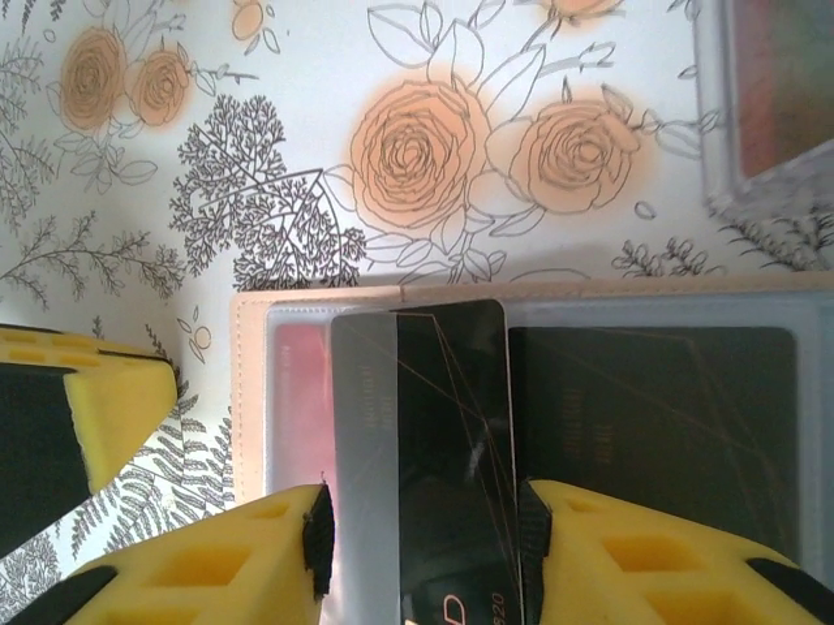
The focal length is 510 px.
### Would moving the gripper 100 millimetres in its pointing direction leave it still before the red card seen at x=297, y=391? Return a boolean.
false

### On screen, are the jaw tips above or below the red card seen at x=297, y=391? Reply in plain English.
In the 2D image, the jaw tips are below the red card seen at x=297, y=391.

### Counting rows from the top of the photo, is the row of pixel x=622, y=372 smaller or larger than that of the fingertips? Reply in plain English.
The row number is smaller for pixel x=622, y=372.

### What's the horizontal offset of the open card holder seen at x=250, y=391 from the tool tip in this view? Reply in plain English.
Around 53 millimetres to the left.

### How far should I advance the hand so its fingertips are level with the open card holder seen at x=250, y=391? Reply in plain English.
Something like 62 millimetres.

